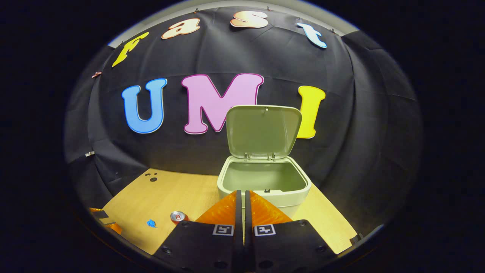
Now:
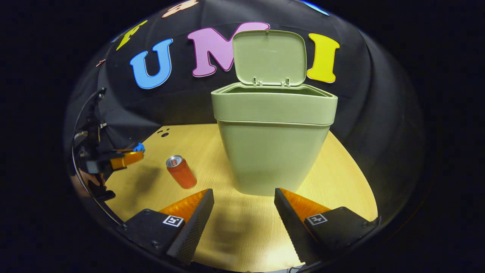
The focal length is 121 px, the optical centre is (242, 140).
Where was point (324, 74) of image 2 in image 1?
[305, 131]
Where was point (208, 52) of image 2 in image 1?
[201, 108]
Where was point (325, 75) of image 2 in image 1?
[306, 132]
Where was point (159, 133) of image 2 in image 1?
[147, 176]
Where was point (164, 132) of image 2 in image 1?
[152, 176]
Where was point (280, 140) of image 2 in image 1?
hidden
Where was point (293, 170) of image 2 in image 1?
hidden
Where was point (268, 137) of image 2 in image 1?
hidden
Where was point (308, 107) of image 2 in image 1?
[290, 198]
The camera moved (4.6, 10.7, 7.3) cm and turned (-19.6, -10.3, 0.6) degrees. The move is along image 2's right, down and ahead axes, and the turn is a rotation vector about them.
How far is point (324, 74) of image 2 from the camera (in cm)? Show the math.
Match in image 1: (305, 131)
Lens distortion: too large to triangulate
Depth ≈ 37.3 cm
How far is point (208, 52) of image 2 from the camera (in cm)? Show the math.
Match in image 1: (201, 108)
Lens distortion: too large to triangulate
Depth ≈ 36.5 cm
